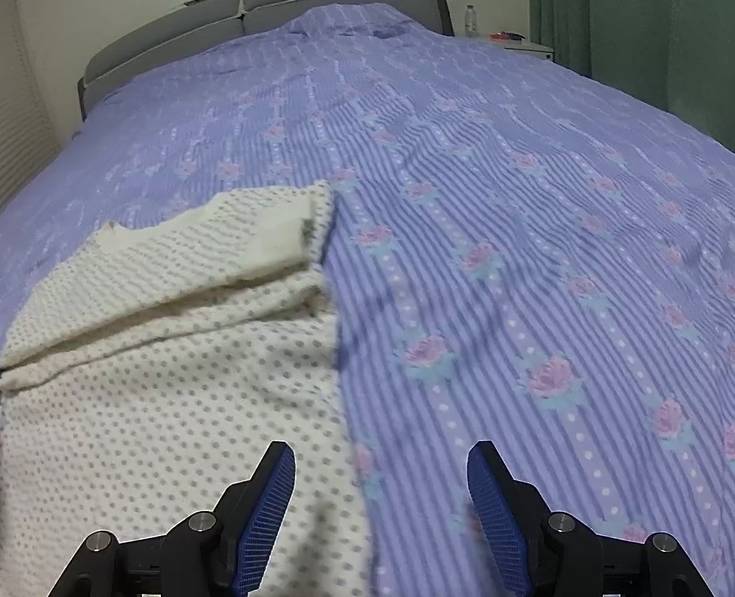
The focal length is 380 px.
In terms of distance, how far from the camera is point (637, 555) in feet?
0.173

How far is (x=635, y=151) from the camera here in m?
0.300

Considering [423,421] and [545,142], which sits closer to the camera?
[423,421]

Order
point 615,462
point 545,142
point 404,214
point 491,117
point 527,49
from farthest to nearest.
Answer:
1. point 527,49
2. point 491,117
3. point 545,142
4. point 404,214
5. point 615,462

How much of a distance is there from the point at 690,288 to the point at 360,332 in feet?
0.723

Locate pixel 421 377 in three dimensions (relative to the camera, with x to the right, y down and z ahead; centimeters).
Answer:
(2.6, 3.7, 17.5)

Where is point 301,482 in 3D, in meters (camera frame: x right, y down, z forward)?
(-0.029, 0.077, 0.145)

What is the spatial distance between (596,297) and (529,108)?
301mm

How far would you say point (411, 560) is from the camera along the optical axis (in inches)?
4.74

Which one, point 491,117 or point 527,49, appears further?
point 527,49

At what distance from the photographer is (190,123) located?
1.627 ft

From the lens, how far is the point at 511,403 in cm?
15.7

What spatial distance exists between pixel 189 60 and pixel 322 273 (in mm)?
1609

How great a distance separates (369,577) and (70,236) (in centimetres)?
43.7

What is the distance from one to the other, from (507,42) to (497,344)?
218.6cm

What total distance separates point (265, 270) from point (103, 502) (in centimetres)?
15.8

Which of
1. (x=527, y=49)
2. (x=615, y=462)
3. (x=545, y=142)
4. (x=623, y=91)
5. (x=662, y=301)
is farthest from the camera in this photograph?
(x=527, y=49)

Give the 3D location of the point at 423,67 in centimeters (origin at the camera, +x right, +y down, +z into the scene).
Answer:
(9.0, -39.6, 54.8)

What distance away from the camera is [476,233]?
0.230 metres

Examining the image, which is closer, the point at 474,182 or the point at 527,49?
the point at 474,182

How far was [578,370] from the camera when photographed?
0.158m

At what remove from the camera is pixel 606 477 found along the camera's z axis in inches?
4.86

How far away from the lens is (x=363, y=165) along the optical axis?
30.4cm
